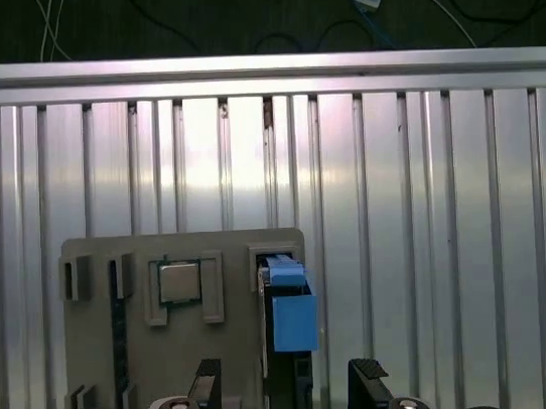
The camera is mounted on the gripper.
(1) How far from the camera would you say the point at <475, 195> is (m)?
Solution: 0.362 m
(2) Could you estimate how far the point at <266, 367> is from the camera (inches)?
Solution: 7.7 in
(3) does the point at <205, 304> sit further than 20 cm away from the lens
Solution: yes
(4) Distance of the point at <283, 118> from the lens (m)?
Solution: 0.358 m
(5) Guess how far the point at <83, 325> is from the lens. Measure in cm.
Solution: 32.9 cm
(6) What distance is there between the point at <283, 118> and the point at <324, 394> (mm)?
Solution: 245 mm
